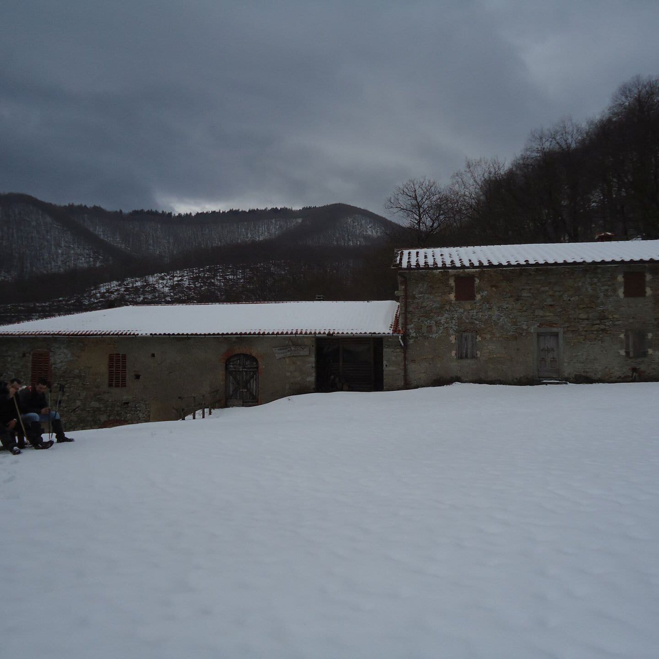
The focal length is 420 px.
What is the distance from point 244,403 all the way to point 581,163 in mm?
29561

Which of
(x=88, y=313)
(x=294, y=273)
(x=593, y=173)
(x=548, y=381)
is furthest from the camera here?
(x=294, y=273)

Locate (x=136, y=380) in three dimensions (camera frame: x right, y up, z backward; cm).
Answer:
(-720, -188, -1580)

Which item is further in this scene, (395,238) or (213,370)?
(395,238)

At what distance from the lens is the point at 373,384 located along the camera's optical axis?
16.2 m

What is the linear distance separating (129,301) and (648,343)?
41.0 metres

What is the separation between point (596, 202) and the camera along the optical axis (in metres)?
29.2

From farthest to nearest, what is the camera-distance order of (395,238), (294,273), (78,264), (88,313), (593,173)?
(78,264)
(294,273)
(395,238)
(593,173)
(88,313)

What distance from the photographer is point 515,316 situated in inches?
571

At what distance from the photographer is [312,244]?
66.4 meters

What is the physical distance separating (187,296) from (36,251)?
35.1 metres

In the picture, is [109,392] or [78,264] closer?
[109,392]

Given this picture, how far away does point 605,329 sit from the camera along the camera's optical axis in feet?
46.3

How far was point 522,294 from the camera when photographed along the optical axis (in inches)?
571

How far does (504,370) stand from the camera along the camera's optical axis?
14.5 m

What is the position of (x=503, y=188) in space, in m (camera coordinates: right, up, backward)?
(13.14, 10.68, -32.09)

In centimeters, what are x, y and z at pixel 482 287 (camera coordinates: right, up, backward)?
(530, 147, -1470)

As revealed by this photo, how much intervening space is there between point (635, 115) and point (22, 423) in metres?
37.1

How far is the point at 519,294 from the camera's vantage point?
14508 millimetres

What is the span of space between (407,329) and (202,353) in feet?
24.6

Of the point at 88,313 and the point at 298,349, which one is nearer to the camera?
the point at 298,349

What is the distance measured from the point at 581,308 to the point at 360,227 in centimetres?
5578

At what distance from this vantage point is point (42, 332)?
15.8 meters
